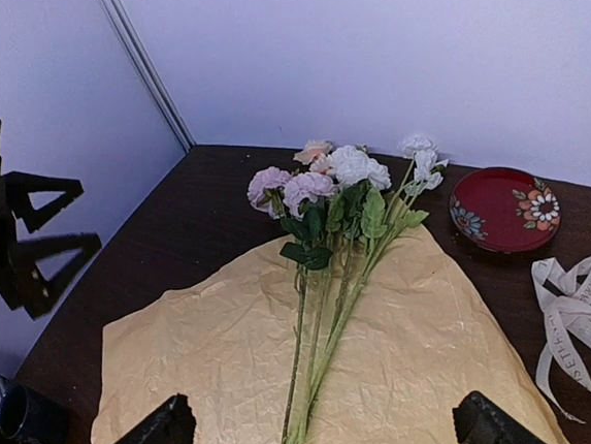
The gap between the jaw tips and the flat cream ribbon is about 33.3 centimeters.
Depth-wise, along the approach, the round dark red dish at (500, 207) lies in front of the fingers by 34.8 centimeters.
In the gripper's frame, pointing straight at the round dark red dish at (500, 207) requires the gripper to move down.
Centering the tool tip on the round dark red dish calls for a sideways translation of 24.4 centimeters to the right.
